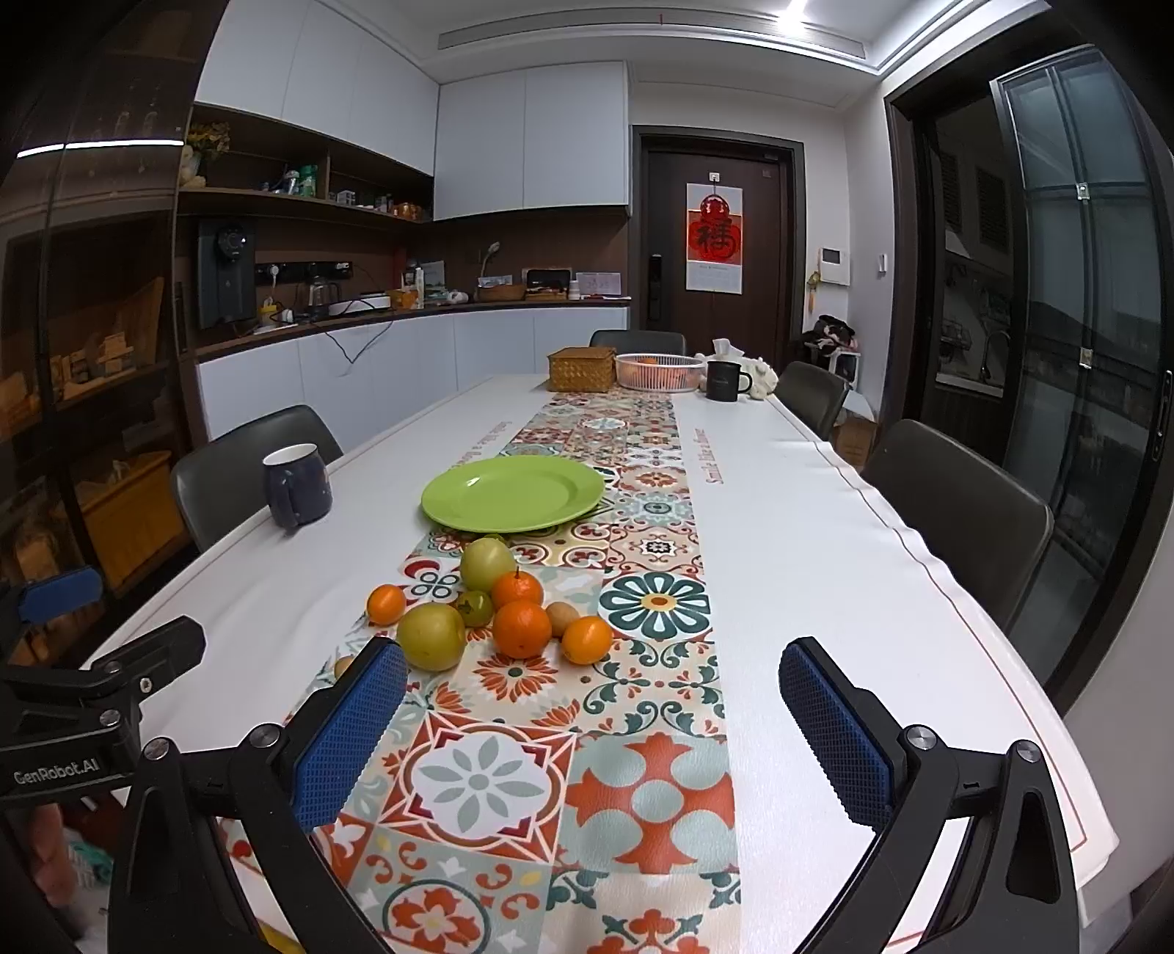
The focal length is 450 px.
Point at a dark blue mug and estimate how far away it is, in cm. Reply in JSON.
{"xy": [299, 494], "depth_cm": 46.0}
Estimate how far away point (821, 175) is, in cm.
177.5
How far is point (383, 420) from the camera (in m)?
1.572
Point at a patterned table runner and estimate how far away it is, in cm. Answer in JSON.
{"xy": [544, 803], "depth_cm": 20.2}
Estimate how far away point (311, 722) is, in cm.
6.7
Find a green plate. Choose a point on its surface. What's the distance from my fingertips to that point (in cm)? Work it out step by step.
Where the fingertips would meet: at (597, 630), depth ≈ 12.9 cm
Green plate: at (499, 494), depth ≈ 54.4 cm
Ahead = object depth - fingertip depth = 54.4 - 12.9 = 41.5 cm
Right of the fingertips ≈ -11.6 cm
Down from the fingertips ≈ -4.9 cm
Straight-line distance = √(ahead² + right² + down²) = √(41.5² + (-11.6)² + (-4.9)²) = 43.4 cm
